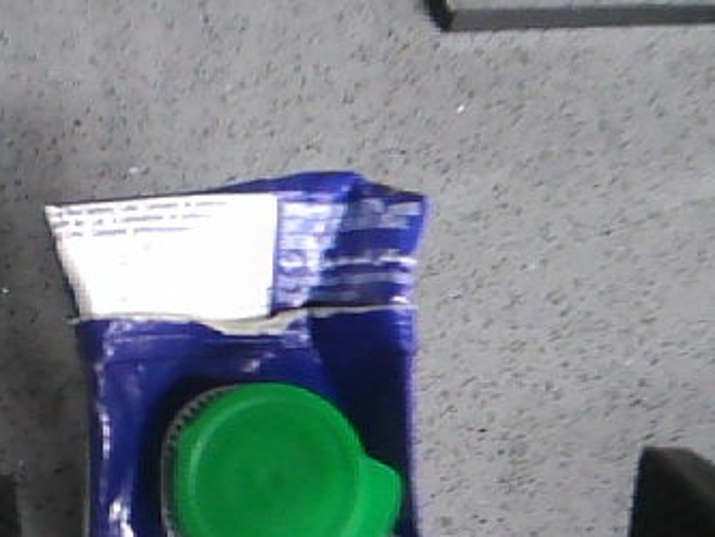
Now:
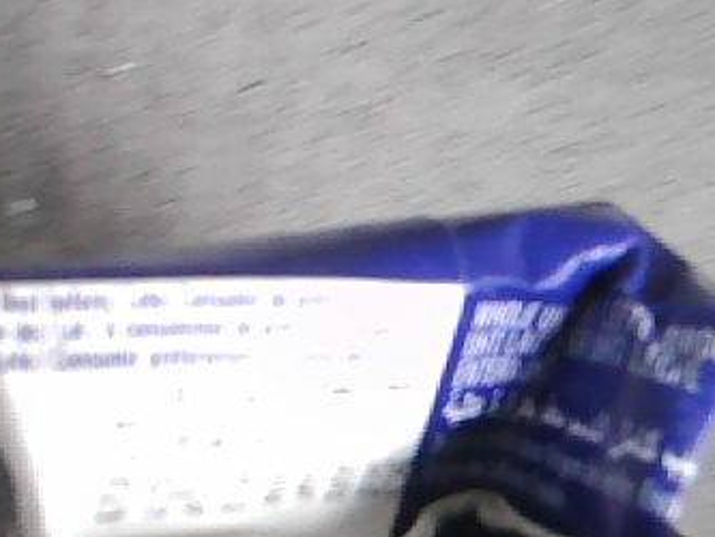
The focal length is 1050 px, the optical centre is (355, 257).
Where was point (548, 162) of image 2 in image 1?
[458, 226]
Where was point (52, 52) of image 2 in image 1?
[80, 162]
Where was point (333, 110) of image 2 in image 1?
hidden
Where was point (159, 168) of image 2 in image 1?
hidden
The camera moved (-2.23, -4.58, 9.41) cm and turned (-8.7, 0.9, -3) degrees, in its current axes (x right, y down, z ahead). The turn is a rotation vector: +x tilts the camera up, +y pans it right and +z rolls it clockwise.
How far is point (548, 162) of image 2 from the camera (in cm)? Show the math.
In image 1: (458, 226)
Lens distortion: small
Corrected for the turn = (458, 226) rotated by (8.7, -0.9, 3) degrees = (449, 70)
Shift in x = 449 - 548 = -99 px
Pixels from centre = 449 - 355 = 94 px
Depth = (focal length * move right - pixels from centre * move ahead) / shift = (1050 * (-2.23) - 94 * 9.41) / (-99) = (-2341.5 - 884.54) / (-99) = -3226.04 / (-99) = 32.6 cm
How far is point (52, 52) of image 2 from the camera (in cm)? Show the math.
In image 1: (80, 162)
Lens distortion: small
Corrected for the turn = (80, 162) rotated by (8.7, -0.9, 3) degrees = (64, -18)
Shift in y = -18 - 52 = -70 px
Pixels from centre = -18 - 257 = -275 px
Depth = (focal length * move down - pixels from centre * move ahead) / shift = (1050 * (-4.58) - (-275) * 9.41) / (-70) = (-4809 - (-2587.75)) / (-70) = -2221.25 / (-70) = 31.7 cm
